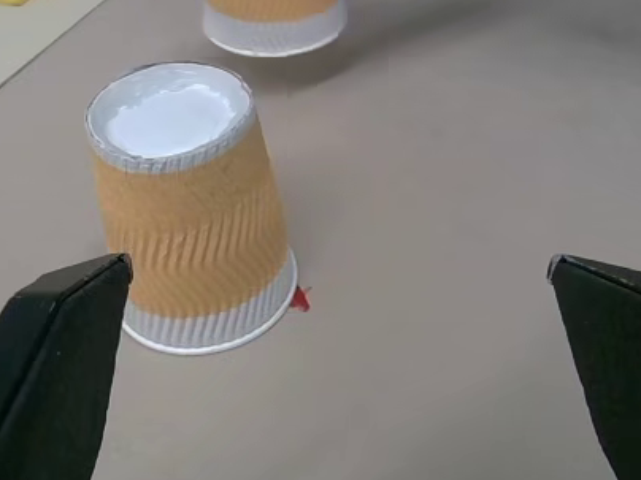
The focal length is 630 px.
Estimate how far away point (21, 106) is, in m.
0.337
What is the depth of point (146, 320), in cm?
22.2
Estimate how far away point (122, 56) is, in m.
0.368
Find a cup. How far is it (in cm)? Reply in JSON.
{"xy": [186, 186], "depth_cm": 18.2}
